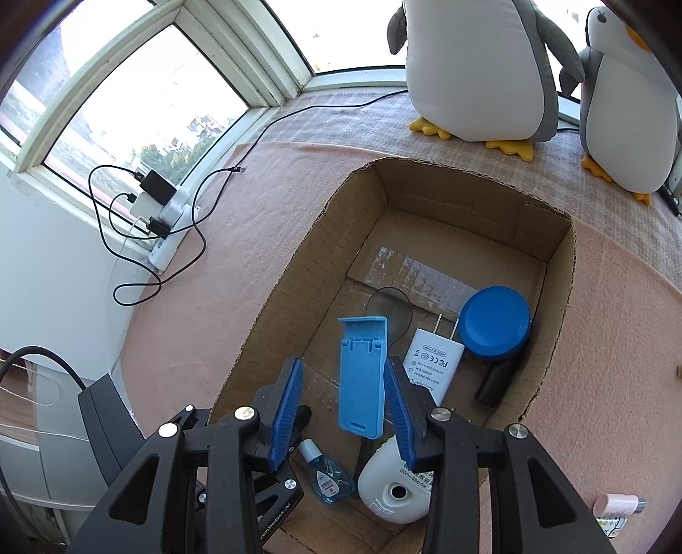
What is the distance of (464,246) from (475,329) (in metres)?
0.08

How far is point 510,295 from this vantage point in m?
0.14

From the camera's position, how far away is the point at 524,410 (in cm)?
9.6

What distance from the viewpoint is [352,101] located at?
35.1 centimetres

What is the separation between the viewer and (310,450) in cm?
17.2

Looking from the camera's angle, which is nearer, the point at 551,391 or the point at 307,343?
the point at 551,391

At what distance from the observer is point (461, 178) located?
0.16 metres

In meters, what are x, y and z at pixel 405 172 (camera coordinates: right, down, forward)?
(0.049, -0.096, 0.185)

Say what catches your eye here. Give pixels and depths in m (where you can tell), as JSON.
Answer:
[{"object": "blue round lid", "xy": [497, 328], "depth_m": 0.143}, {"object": "blue phone stand", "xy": [362, 374], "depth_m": 0.171}, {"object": "white charger", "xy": [435, 362], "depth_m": 0.155}, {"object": "magnifier", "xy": [390, 306], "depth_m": 0.201}, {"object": "pink tube", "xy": [617, 505]}, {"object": "small blue bottle", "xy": [327, 477], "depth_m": 0.157}]

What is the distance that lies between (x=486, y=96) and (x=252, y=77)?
1.516 ft

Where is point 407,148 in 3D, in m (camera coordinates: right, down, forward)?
(0.075, -0.171, 0.264)

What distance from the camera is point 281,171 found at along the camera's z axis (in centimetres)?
33.8

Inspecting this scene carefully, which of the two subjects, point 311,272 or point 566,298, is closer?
point 566,298

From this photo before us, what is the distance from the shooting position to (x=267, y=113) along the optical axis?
1.479ft

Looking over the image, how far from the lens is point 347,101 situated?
1.169 feet

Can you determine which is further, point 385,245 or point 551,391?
point 385,245

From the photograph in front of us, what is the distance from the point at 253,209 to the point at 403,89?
0.30 metres

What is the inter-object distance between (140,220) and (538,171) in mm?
572
